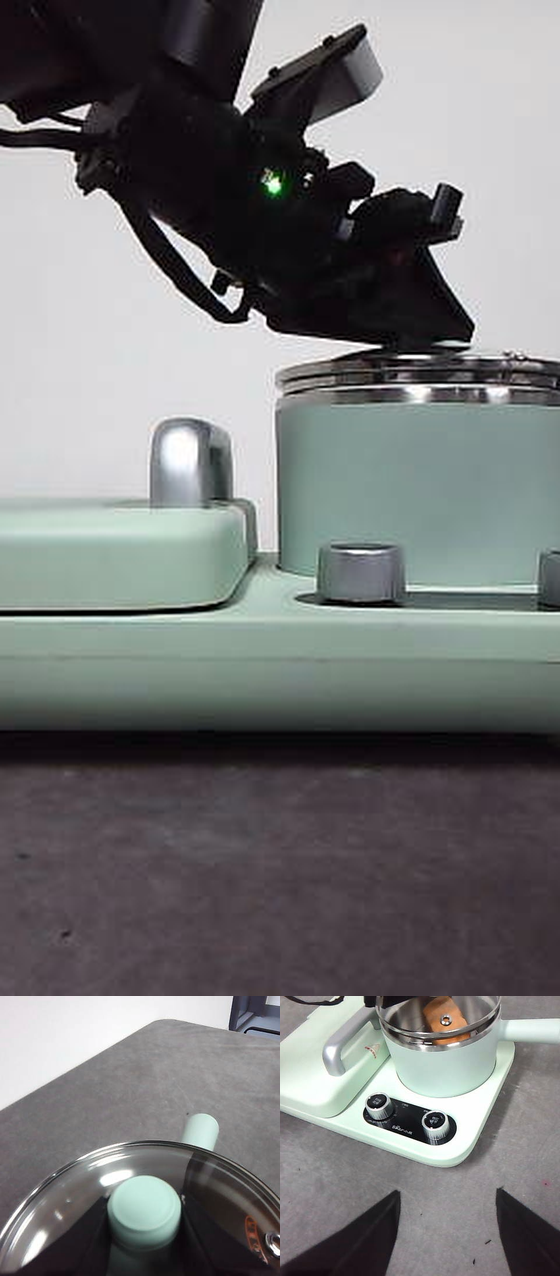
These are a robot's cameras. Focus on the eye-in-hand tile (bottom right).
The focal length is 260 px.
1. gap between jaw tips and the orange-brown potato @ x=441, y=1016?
279 mm
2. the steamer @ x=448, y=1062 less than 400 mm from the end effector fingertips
yes
